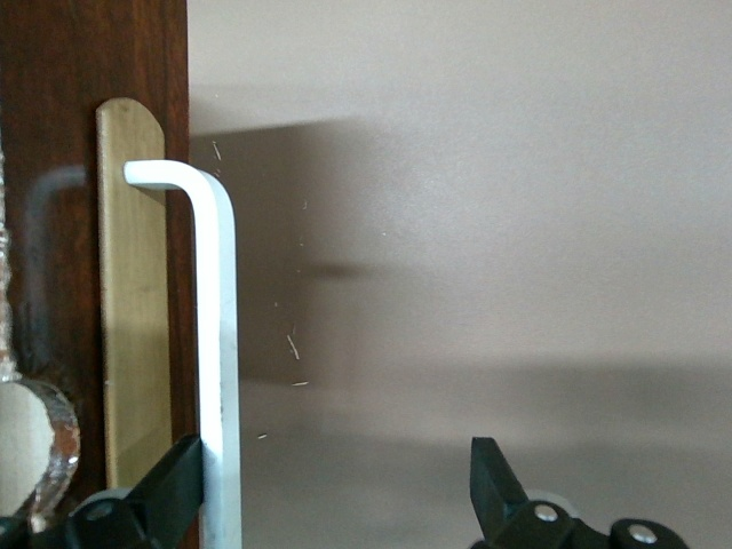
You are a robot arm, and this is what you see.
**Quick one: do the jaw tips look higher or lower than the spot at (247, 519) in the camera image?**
higher

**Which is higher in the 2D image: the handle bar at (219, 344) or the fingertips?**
the handle bar at (219, 344)

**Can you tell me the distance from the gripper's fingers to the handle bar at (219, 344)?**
6 cm

